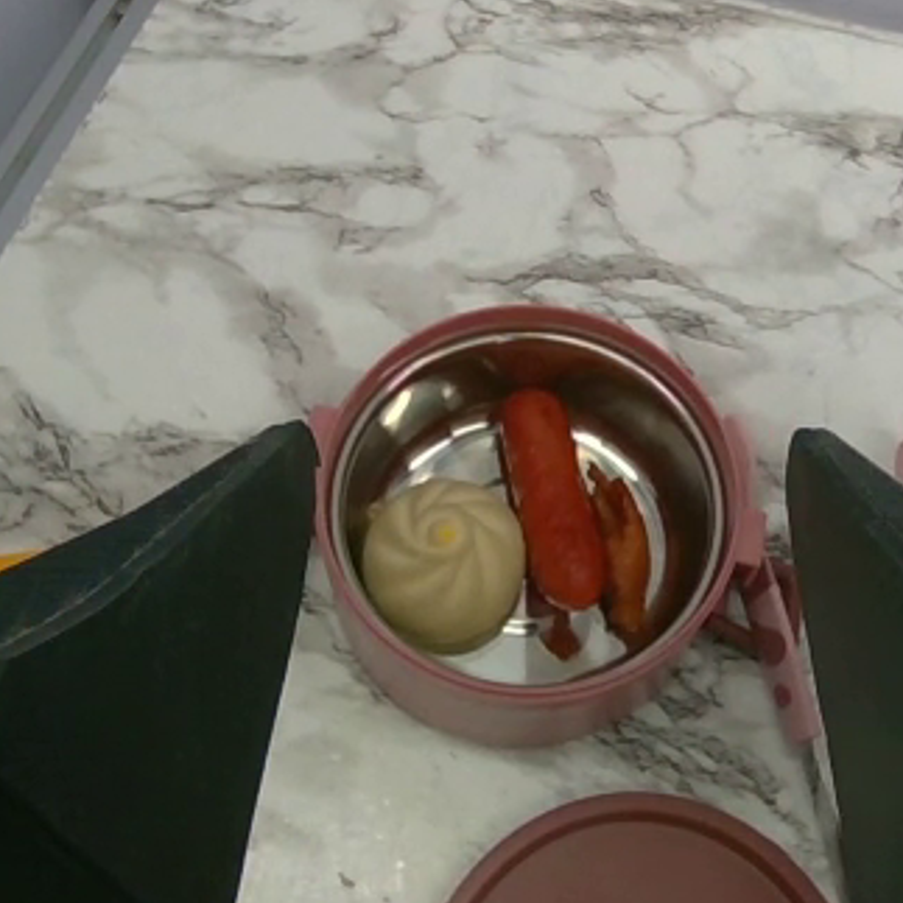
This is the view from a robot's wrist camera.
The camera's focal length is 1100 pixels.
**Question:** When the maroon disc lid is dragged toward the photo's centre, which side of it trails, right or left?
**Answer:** right

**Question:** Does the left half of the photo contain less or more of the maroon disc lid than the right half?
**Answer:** less

